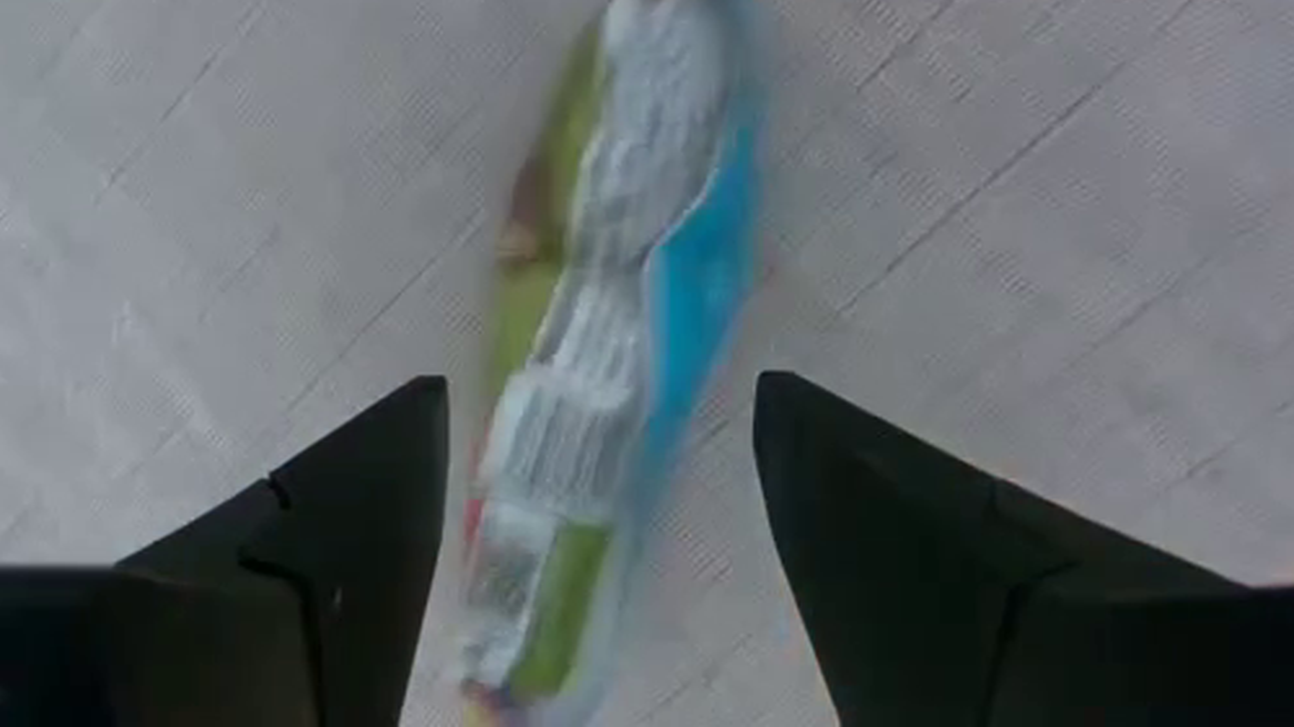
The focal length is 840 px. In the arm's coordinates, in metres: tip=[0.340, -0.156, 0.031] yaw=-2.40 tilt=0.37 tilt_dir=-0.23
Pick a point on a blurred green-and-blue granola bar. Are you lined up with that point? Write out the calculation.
Blurred green-and-blue granola bar: pixel (609, 355)
Where the gripper would land: (625, 387)
Gap right in the picture ≈ -0.002 m
Gap up in the picture ≈ 0.005 m
Picture right, in the arm's axes = (cos(yaw), sin(yaw)) = (cos(-2.40), sin(-2.40)) = (-0.737, -0.675)
Picture up, in the arm's axes = (-sin(yaw), cos(yaw)) = (0.675, -0.737)
Move = gap right × picture right + gap up × picture up = -0.002 × (-0.737, -0.675) + 0.005 × (0.675, -0.737) = (0.005, -0.002) m
New position = tip + move = (0.340, -0.156) + (0.005, -0.002) = (0.345, -0.158) m
Distance to move = √(0.005² + (-0.002)²) = 0.005 m
Lined up (within 0.02 m)? 0.005 < 0.02, so yes
